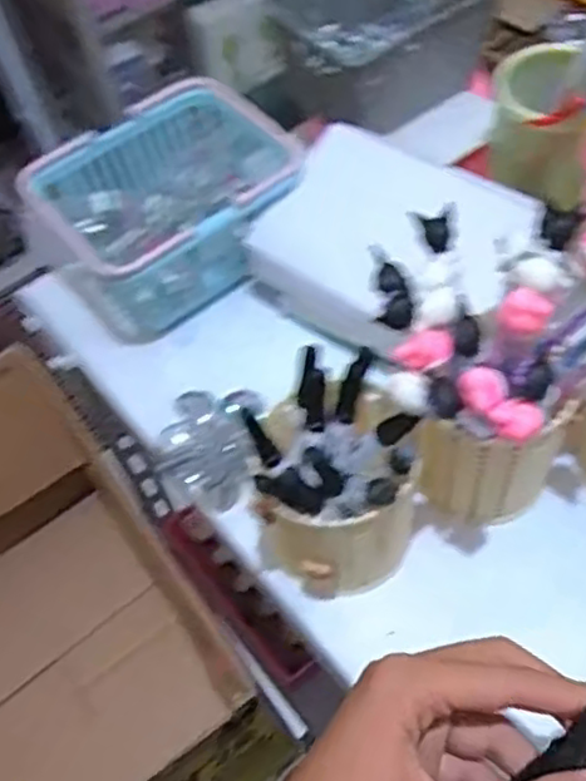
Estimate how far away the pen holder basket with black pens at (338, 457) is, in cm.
43.4
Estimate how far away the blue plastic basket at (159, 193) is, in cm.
57.2
